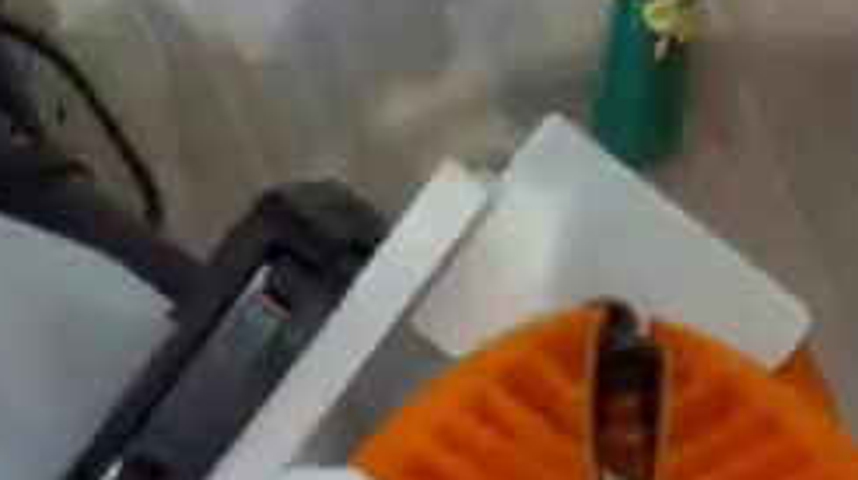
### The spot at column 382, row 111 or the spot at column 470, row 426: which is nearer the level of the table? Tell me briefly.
The one that's lower is the spot at column 382, row 111.

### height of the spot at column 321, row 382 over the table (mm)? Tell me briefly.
Relative to the table, the height of the spot at column 321, row 382 is 194 mm.

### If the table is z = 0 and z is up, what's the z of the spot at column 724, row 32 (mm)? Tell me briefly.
Relative to the table, the height of the spot at column 724, row 32 is 0 mm.

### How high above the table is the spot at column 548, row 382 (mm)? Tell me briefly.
The spot at column 548, row 382 is 228 mm above the table.

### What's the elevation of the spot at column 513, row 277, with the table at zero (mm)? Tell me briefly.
Relative to the table, the height of the spot at column 513, row 277 is 177 mm.

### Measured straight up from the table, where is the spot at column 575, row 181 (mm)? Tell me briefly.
Relative to the table, the height of the spot at column 575, row 181 is 176 mm.

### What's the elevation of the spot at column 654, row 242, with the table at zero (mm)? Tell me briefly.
Measured up from the table, the spot at column 654, row 242 is at 175 mm.

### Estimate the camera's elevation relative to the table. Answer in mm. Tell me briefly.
The lens's height over the table is 370 mm.

